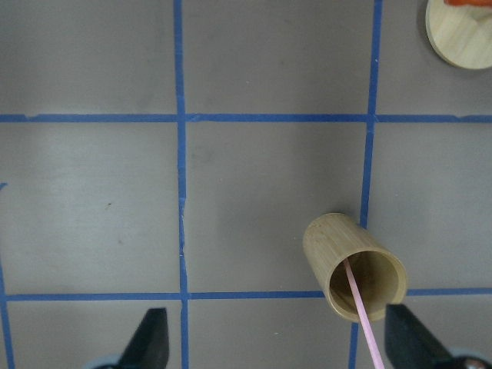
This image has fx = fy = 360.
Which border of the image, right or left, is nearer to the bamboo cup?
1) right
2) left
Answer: 1
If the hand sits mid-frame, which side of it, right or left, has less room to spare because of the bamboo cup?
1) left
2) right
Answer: 2
